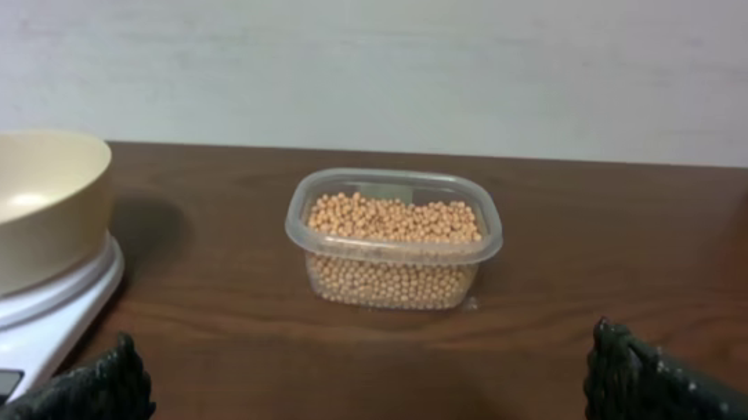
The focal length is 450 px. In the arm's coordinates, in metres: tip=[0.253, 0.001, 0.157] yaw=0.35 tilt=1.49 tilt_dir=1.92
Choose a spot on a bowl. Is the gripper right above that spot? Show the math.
Bowl: pixel (15, 192)
Going straight down, the gripper lands: below the image
Offset right in the image ~ -0.284 m
Offset up in the image ~ 0.270 m
Image right, in the arm's axes = (cos(yaw), sin(yaw)) = (cos(0.35), sin(0.35)) = (0.939, 0.343)
Image up, in the arm's axes = (-sin(yaw), cos(yaw)) = (-0.343, 0.939)
Move = offset right * image right + offset up * image up = -0.284 * (0.939, 0.343) + 0.270 * (-0.343, 0.939) = (-0.359, 0.156) m
Goal = tip + move = (0.253, 0.001) + (-0.359, 0.156) = (-0.106, 0.157) m
Length of the move = sqrt((-0.359)**2 + 0.156**2) = 0.391 m
Lined up (within 0.02 m)? 0.391 >= 0.02, so no
